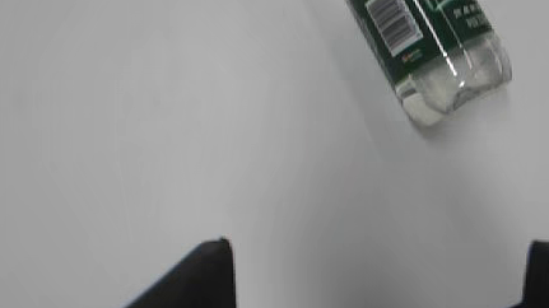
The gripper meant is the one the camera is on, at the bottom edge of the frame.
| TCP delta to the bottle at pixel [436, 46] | Right: 1.2 inches, up: 0.0 inches, forward: 7.7 inches. |
